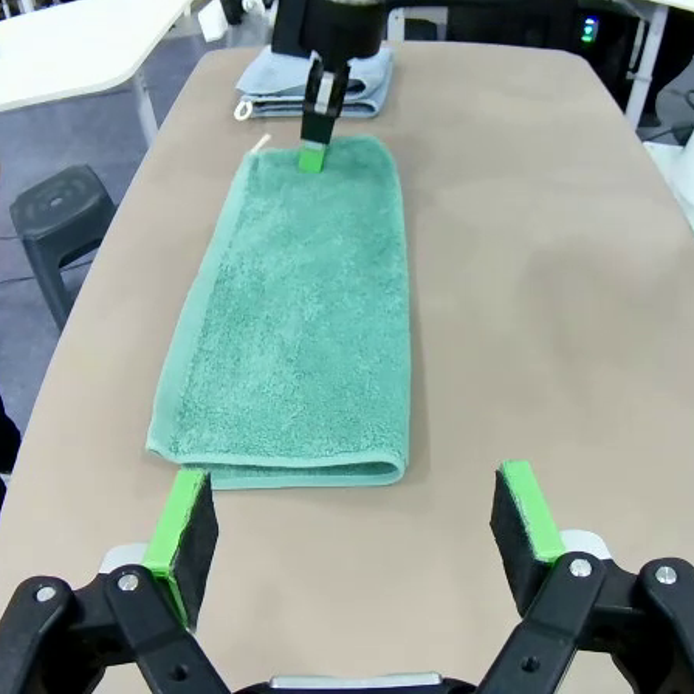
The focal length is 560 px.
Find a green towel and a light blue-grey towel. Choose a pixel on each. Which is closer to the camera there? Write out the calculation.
Green towel: pixel (284, 392), depth ~ 39.6 cm
Light blue-grey towel: pixel (273, 81), depth ~ 65.8 cm
Depths: 39.6 < 65.8
Closer: green towel
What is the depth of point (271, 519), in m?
0.341
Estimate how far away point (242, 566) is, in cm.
32.2
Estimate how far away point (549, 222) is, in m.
0.510
